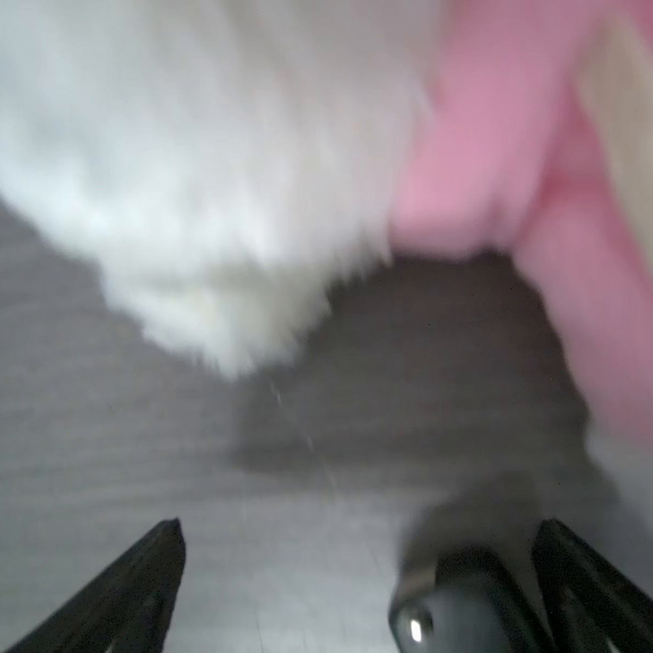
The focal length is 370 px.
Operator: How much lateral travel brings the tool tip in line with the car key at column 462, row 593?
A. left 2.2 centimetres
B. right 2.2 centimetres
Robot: B
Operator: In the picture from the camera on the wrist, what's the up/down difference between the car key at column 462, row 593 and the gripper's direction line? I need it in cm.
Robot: Down 0.7 centimetres.
